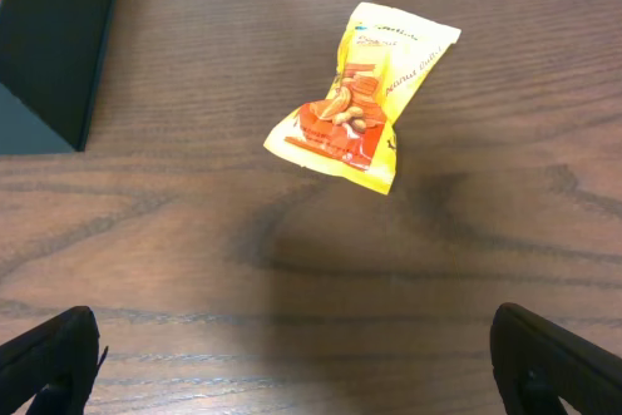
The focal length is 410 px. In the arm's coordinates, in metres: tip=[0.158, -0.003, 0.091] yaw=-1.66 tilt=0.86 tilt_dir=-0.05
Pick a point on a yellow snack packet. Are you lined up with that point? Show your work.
Yellow snack packet: pixel (335, 134)
Where the gripper would land, going straight down: (299, 354)
Gap right in the image ≈ 0.019 m
Gap up in the image ≈ 0.097 m
Image right, in the arm's axes = (cos(yaw), sin(yaw)) = (cos(-1.66), sin(-1.66)) = (-0.089, -0.996)
Image up, in the arm's axes = (-sin(yaw), cos(yaw)) = (0.996, -0.089)
Move = gap right × image right + gap up × image up = 0.019 × (-0.089, -0.996) + 0.097 × (0.996, -0.089) = (0.095, -0.028) m
Goal = tip + move = (0.158, -0.003) + (0.095, -0.028) = (0.253, -0.031) m
Length of the move = √(0.095² + (-0.028)²) = 0.099 m
Lined up (within 0.02 m)? 0.099 ≥ 0.02, so no
